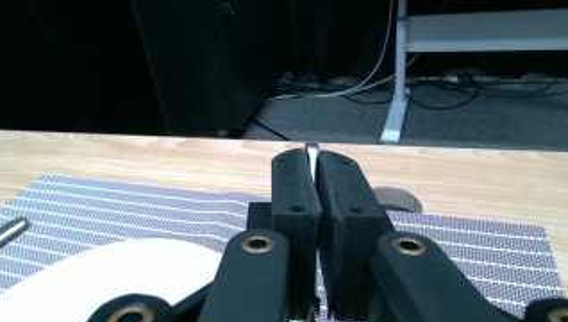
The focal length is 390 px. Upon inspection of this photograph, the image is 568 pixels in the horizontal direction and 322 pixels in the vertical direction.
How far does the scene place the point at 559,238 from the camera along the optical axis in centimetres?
24.0

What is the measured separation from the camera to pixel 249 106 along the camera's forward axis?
1.668 metres

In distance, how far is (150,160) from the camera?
39.1 centimetres

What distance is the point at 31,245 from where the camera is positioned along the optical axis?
12.08 inches

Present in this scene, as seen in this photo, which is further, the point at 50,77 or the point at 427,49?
the point at 427,49

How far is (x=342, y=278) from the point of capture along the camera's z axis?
0.255ft

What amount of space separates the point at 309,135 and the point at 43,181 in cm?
128.5

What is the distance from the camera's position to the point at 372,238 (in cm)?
7.5

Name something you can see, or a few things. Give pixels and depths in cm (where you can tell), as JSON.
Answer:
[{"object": "striped placemat", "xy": [472, 256], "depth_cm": 23.8}, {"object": "thin silver utensil", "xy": [311, 154]}]

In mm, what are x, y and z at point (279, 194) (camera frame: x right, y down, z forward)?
(-1, 7, 85)

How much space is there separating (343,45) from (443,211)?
5.603ft

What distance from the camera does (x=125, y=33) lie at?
4.152 feet

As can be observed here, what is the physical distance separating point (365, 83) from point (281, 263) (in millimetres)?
1892

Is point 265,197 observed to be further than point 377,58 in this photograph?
No

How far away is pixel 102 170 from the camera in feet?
1.271

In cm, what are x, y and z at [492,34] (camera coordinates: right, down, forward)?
(76.9, -46.6, 143.4)

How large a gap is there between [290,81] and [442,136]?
882mm

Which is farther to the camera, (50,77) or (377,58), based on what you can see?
(377,58)
